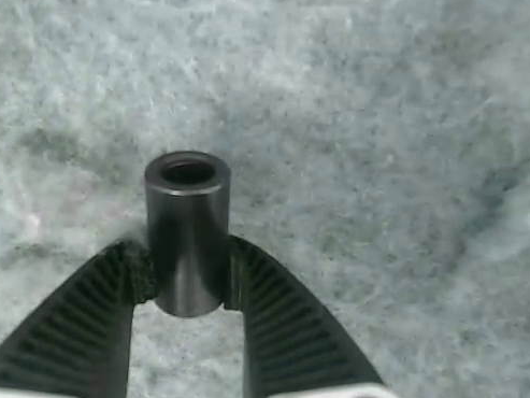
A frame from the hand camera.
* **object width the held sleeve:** 1.8 cm
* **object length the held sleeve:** 4.0 cm
